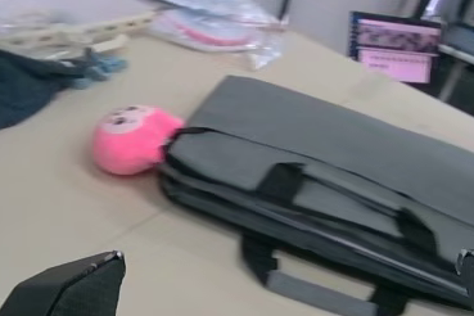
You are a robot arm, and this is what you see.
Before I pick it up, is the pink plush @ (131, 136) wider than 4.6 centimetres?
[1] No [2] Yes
[2] Yes
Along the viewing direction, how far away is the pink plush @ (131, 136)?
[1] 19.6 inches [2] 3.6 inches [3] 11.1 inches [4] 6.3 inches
[1] 19.6 inches
